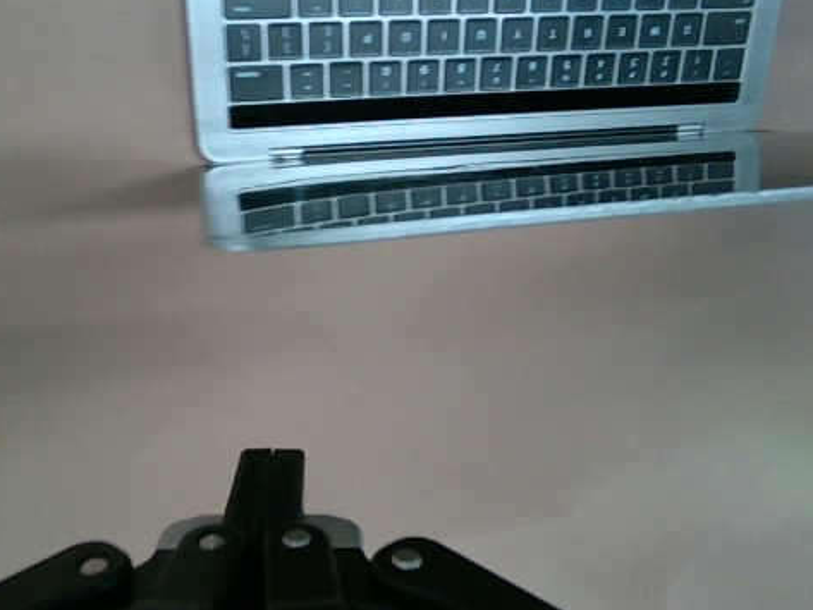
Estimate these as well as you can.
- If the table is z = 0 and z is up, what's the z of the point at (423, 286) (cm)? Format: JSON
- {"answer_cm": 0.0}
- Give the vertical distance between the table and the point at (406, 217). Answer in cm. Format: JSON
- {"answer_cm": 3.5}
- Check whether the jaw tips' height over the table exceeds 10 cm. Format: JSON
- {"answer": true}
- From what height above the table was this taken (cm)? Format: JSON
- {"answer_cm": 31.9}
